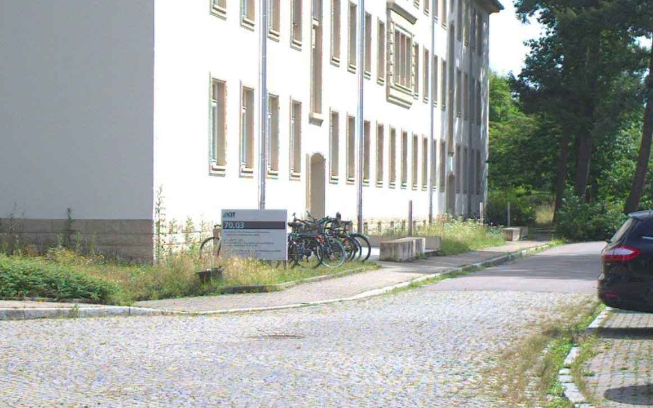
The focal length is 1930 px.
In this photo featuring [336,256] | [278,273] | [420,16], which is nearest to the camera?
[278,273]

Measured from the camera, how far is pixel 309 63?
168 feet

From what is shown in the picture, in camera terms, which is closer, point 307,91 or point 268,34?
point 268,34

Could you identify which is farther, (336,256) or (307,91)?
(307,91)

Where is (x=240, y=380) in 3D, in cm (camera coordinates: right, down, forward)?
(-73, 148, 1631)

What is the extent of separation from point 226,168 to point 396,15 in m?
24.3

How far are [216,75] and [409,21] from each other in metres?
27.2

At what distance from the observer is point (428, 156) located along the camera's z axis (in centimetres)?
7389

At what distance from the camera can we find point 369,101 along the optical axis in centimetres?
6064

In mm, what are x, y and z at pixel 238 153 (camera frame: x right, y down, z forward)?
(-1982, -1152, 43749)

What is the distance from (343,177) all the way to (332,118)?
2.31 meters

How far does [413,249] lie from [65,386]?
32.5 metres

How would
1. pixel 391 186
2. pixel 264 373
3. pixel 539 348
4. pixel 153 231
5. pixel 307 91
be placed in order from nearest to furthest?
pixel 264 373 < pixel 539 348 < pixel 153 231 < pixel 307 91 < pixel 391 186

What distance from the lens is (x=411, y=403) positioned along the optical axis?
14.6 metres

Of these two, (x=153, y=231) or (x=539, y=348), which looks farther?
(x=153, y=231)

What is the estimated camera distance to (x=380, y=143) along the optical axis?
61988 millimetres

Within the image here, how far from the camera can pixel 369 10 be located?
200ft

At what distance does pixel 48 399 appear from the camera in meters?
14.5

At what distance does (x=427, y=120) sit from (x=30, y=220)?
36743 millimetres

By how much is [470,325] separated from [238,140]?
66.5 feet

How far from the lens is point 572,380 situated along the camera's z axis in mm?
16910

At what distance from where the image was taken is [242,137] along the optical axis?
144 feet

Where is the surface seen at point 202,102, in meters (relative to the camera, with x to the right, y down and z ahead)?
(-2.58, -2.09, 40.32)
